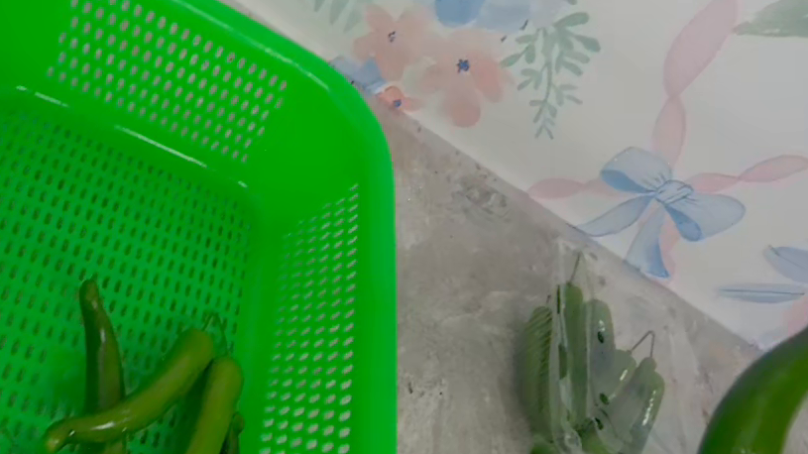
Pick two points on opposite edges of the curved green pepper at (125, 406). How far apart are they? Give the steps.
True size: about 8.2 cm
Edges: (76, 441), (214, 346)
Apparent size = sqrt((214 - 76)^2 + (441 - 346)^2) = 168 px
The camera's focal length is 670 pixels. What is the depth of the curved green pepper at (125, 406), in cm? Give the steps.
Depth = focal length * true size / apparent size = 670 * 8.2 / 168 = 32.7 cm
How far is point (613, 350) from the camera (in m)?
0.498
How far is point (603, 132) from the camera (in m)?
0.603
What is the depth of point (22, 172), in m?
0.373
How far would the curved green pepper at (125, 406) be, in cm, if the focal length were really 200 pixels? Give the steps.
Depth = focal length * true size / apparent size = 200 * 8.2 / 168 = 9.8 cm
